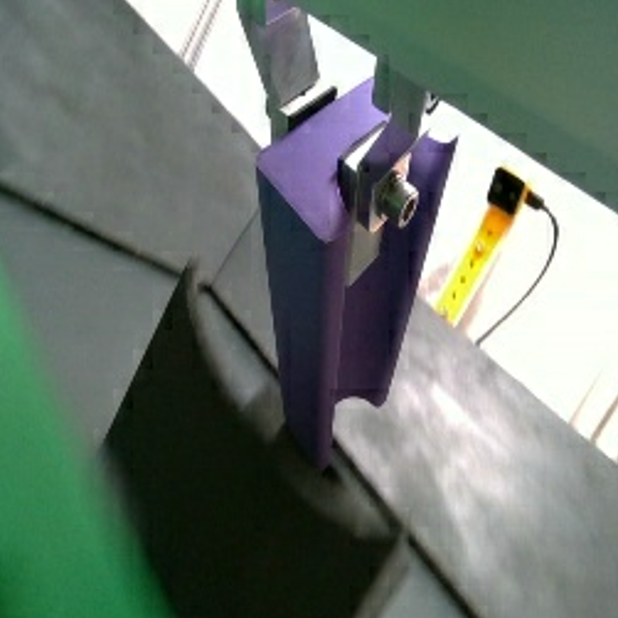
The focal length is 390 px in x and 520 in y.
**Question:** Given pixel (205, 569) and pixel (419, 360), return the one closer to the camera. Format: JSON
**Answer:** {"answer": "pixel (205, 569)"}

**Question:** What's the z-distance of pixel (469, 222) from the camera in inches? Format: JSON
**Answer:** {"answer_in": 22.8}

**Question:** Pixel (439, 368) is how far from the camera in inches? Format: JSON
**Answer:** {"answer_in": 16.5}

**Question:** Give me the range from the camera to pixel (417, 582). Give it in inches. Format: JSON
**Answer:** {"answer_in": 11.0}

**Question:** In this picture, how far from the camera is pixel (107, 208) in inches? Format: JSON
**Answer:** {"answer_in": 14.0}

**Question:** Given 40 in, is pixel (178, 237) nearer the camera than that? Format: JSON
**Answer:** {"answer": true}

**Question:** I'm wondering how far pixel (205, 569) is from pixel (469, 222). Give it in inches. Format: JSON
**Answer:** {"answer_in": 21.6}

